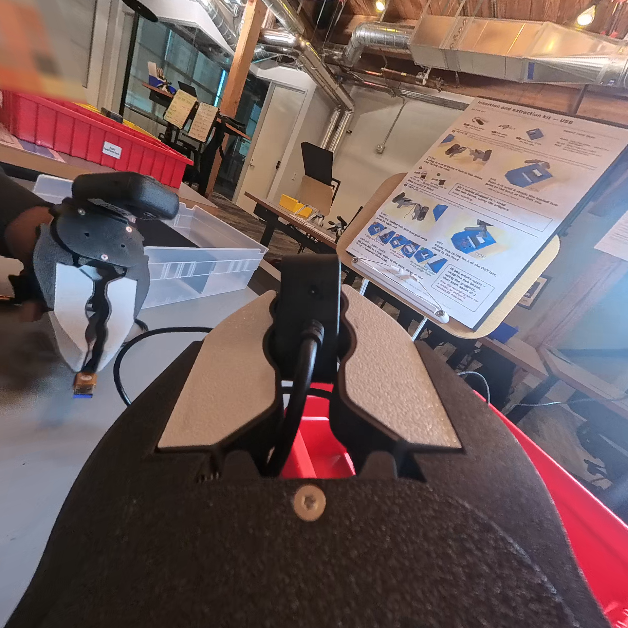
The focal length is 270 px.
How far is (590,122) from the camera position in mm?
491

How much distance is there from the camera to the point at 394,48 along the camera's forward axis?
3.04 meters

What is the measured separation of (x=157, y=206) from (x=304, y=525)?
0.25 metres

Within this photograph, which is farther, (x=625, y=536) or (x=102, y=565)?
(x=625, y=536)

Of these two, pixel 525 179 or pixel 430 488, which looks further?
pixel 525 179

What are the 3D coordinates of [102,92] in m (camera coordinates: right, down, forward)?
(-3.651, -3.842, 4.618)

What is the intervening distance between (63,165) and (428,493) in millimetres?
885

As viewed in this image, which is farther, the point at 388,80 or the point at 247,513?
the point at 388,80

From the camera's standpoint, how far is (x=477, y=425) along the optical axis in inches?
2.67

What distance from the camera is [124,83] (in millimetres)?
3518

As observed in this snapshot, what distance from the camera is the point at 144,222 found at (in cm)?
49.2

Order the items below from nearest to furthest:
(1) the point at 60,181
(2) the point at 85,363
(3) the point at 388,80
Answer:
(2) the point at 85,363
(1) the point at 60,181
(3) the point at 388,80

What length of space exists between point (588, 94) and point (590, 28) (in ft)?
2.34

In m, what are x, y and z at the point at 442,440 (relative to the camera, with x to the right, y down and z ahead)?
(0.030, 0.029, 0.065)

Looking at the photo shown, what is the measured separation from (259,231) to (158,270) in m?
4.62

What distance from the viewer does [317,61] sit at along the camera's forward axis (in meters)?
3.81

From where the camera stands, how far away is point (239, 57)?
374.4cm

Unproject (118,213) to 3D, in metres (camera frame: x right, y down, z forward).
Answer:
(-0.188, -0.098, 0.260)

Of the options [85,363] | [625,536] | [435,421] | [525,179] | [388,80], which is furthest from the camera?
[388,80]

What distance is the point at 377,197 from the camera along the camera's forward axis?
1.929ft

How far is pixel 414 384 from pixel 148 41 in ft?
23.31

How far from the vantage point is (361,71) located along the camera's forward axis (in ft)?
12.82

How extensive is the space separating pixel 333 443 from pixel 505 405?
7.794 feet
